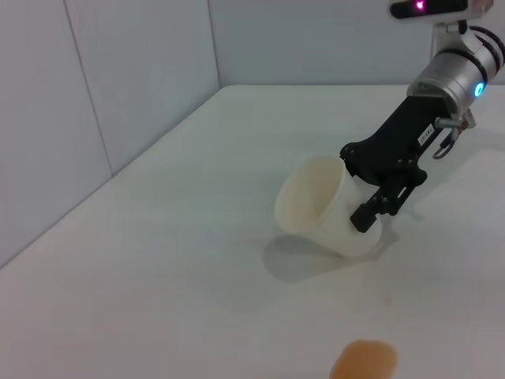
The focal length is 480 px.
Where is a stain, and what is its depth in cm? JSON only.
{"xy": [365, 359], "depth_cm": 35.2}
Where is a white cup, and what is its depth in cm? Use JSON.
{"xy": [319, 197], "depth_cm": 44.8}
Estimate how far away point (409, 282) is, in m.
0.418
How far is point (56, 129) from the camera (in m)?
0.559
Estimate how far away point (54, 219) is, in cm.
56.6
